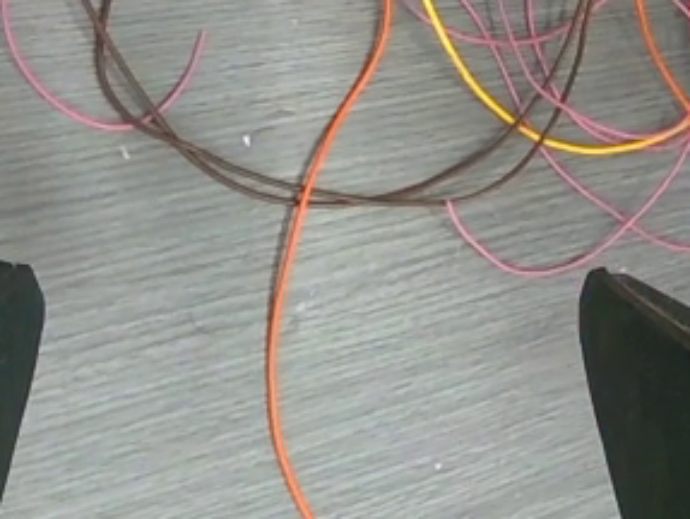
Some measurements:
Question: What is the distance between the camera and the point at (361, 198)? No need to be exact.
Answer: 283 mm

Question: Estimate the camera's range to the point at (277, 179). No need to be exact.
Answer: 271 mm

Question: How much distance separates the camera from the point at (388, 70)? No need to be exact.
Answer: 280 mm

